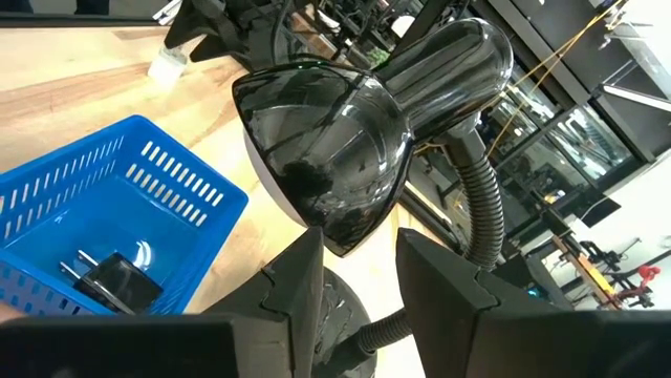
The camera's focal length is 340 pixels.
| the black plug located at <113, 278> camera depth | 223 millimeters |
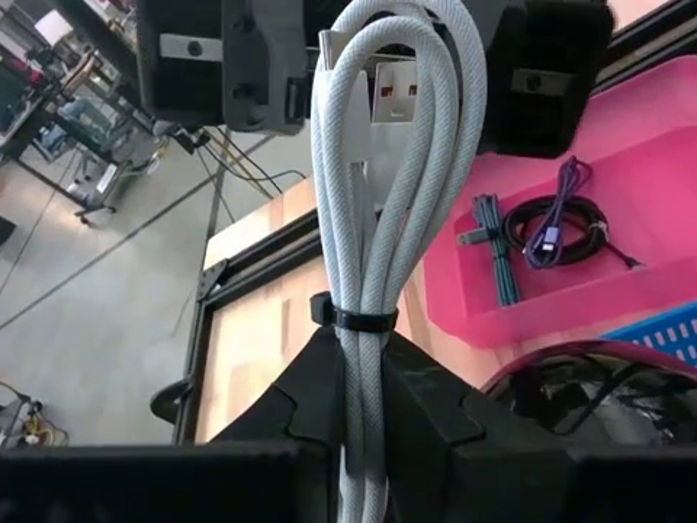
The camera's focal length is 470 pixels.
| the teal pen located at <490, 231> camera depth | 462 millimeters |
